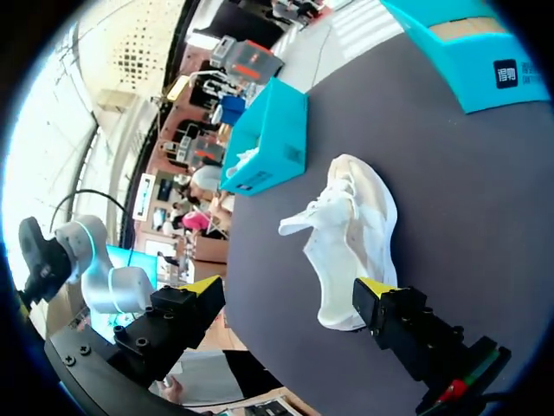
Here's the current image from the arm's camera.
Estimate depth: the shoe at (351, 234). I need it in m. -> 0.205
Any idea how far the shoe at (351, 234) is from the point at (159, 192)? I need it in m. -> 7.057
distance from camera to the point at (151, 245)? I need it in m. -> 4.940
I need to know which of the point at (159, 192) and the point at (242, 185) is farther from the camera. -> point at (159, 192)
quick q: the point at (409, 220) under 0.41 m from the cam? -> yes
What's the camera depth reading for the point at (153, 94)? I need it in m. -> 4.084
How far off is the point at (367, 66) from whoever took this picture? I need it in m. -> 0.330
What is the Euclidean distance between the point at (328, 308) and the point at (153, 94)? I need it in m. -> 7.576
